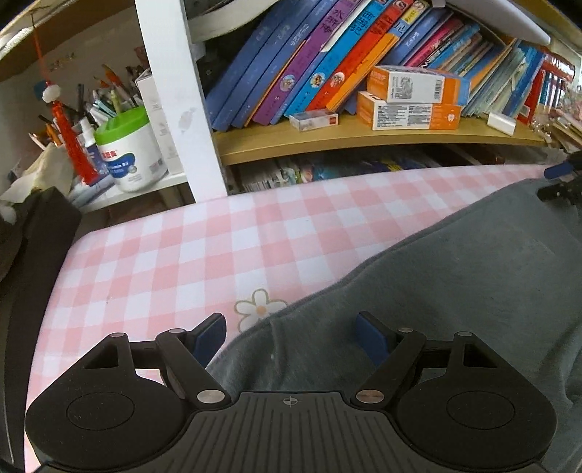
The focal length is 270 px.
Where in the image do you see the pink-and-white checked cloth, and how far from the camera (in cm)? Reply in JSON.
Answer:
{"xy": [175, 262], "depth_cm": 23.7}

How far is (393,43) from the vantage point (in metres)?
0.24

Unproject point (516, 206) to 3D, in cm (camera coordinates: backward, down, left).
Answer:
(-23.6, -5.4, -26.5)

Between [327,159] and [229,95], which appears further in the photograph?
[327,159]

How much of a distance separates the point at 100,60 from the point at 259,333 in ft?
1.72

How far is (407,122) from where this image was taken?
0.29 metres

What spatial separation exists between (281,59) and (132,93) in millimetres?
240

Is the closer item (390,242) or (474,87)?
(390,242)

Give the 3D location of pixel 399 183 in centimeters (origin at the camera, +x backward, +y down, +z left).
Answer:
(-29.0, -7.9, -12.4)

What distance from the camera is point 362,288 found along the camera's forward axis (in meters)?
0.18

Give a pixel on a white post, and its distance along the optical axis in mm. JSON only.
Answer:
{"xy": [178, 102], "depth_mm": 209}

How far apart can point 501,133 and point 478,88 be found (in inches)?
3.29

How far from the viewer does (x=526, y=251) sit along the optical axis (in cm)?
19.5

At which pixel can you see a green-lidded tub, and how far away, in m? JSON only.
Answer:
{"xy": [127, 153], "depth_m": 0.280}

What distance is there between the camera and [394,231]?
0.788 feet

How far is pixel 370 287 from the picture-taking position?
0.18 metres

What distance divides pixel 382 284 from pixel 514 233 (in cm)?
17.5

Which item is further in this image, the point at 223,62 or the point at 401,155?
the point at 401,155

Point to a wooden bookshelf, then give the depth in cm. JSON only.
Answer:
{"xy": [364, 140], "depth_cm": 29.9}

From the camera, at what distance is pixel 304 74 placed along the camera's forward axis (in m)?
0.28

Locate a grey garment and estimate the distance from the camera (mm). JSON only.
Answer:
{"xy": [455, 291], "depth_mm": 175}

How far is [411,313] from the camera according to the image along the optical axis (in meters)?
0.17
